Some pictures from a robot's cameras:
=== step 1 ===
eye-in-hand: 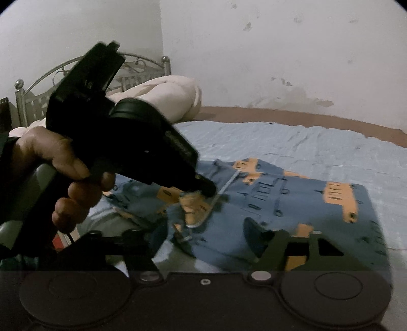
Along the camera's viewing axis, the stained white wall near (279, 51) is 1.123 m out.
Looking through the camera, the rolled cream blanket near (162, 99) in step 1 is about 0.737 m away.
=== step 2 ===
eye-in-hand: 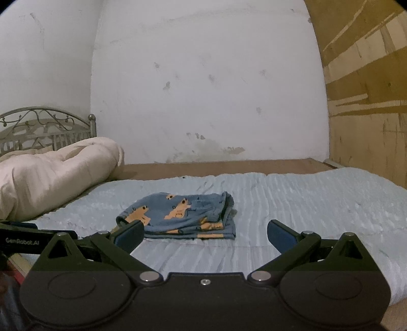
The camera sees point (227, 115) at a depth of 1.514 m.
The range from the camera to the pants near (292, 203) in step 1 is 0.200 m.
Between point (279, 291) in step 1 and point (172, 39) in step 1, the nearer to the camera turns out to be point (279, 291) in step 1.
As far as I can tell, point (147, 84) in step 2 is 1.601 m from the camera.
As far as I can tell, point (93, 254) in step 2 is 0.075 m from the camera.
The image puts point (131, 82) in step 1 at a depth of 1.500 m.
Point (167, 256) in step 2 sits 0.271 m from the camera.
